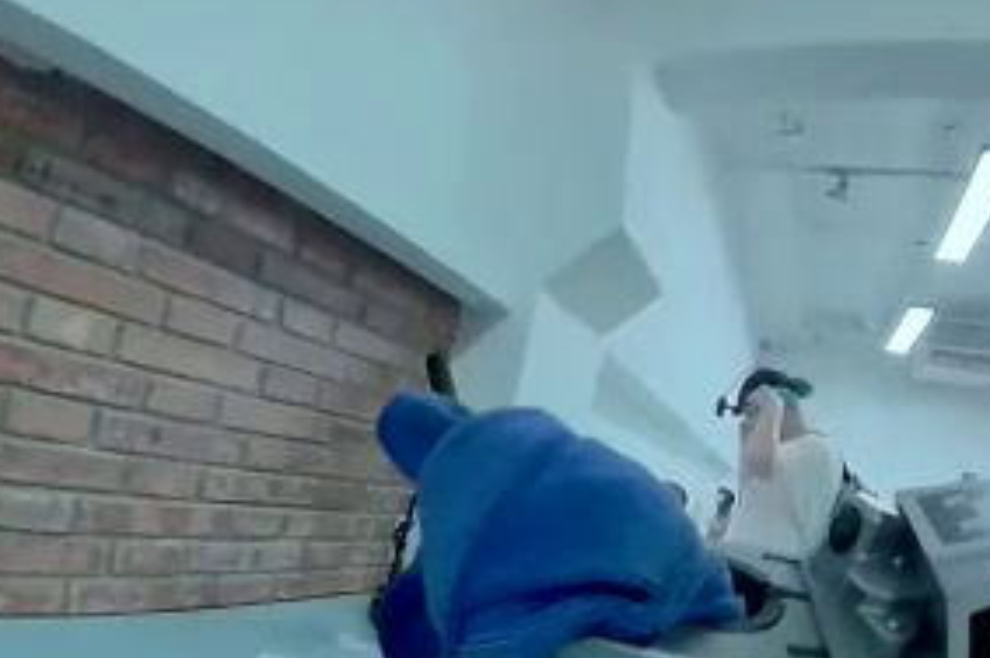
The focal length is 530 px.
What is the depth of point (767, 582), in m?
0.166
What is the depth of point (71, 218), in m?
0.559
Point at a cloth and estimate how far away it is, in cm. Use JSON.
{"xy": [550, 540], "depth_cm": 14.7}
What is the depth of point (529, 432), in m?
0.168
